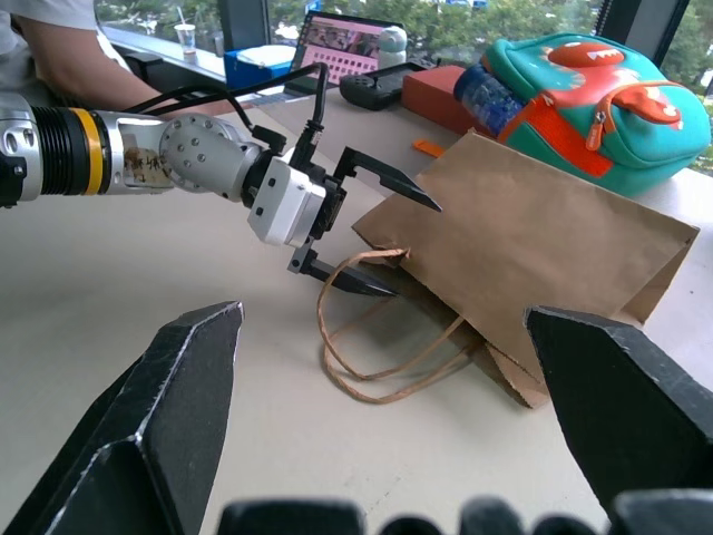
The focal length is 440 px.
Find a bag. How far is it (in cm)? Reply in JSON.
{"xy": [603, 117], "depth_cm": 44.5}
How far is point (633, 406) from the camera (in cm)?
6.9
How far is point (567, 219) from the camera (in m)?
0.319
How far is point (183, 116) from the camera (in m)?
0.312
